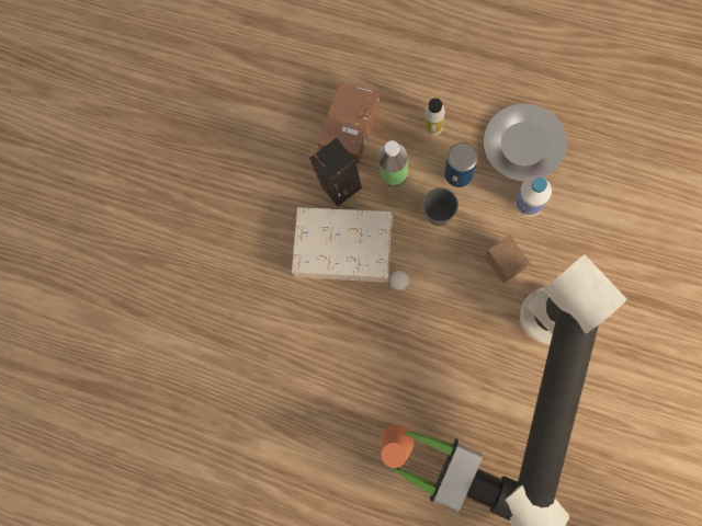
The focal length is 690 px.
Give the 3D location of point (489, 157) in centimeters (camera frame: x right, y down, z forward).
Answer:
(32.0, -24.4, 158.8)

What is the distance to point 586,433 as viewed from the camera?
1.466 meters

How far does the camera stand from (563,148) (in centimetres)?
157.7

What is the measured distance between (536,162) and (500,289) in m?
0.309

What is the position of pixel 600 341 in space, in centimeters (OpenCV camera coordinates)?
(54.4, 17.1, 150.0)

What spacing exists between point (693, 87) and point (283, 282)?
1.053 metres

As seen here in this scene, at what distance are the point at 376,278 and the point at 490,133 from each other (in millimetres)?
436

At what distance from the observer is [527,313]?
4.893ft

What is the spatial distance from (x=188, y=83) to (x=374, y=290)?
694 mm

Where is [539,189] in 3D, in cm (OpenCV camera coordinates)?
(39.2, -15.4, 143.5)

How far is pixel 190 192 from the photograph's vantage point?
165.2 cm

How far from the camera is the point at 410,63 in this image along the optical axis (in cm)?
166.8

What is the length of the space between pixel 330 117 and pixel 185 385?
0.691 meters

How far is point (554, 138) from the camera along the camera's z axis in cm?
158.9

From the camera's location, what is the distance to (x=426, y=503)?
4.813 ft

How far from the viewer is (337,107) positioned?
1595 mm

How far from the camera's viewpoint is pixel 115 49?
174.4 cm

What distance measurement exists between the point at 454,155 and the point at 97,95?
90.3 centimetres
